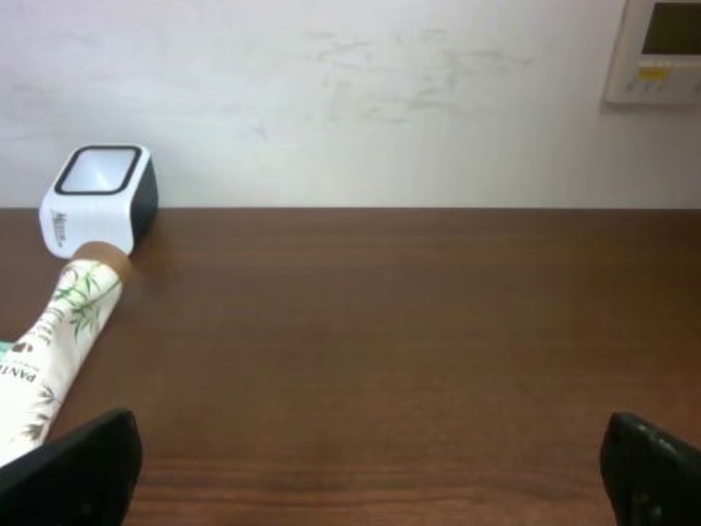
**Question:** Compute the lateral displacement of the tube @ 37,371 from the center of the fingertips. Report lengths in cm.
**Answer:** 21.3 cm to the left

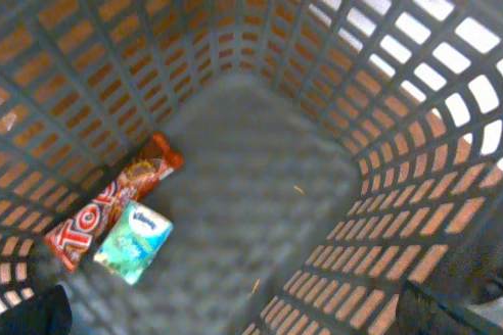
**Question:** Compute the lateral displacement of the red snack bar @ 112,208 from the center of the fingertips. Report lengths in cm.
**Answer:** 13.7 cm to the left

